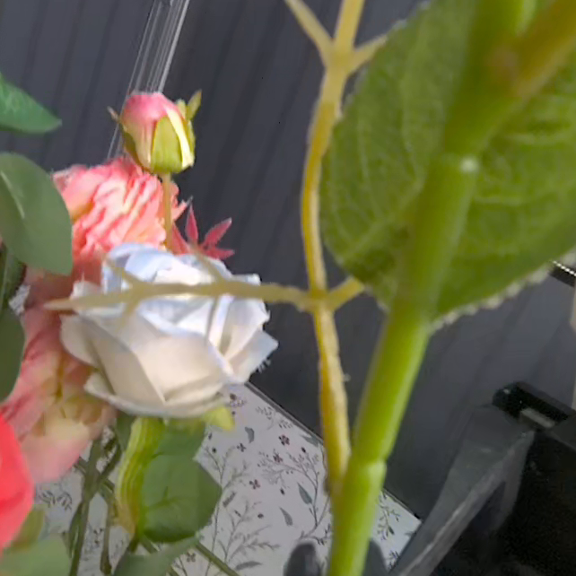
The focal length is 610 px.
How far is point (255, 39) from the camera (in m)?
0.85
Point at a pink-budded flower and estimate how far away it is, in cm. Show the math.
Pixel: (57, 416)
Endpoints: (24, 310), (75, 462)
Size in pixels = √((75 − 24)² + (462 − 310)²) = 160 px
True size ≈ 6.3 cm
Depth = focal length × true size / size in pixels = 610 × 6.3 / 160 = 24.0 cm
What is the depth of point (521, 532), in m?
0.22
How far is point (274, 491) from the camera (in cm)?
74.6
